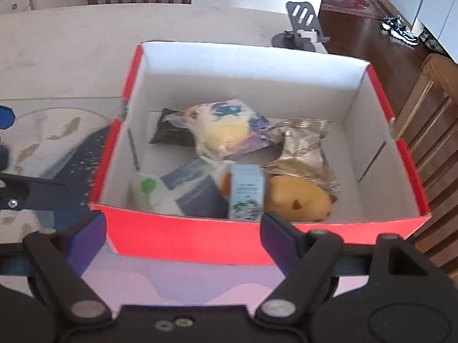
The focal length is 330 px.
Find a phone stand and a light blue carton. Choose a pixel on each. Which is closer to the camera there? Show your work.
Phone stand: pixel (300, 26), depth ~ 46.0 cm
Light blue carton: pixel (245, 191), depth ~ 27.5 cm
Depths: 27.5 < 46.0
Closer to the camera: light blue carton
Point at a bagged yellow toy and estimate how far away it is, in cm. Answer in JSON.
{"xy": [222, 130], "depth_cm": 31.7}
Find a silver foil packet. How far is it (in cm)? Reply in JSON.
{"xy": [300, 148], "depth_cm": 31.7}
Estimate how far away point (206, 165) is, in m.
0.302
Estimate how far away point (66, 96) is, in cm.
43.8
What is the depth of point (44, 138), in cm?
39.0
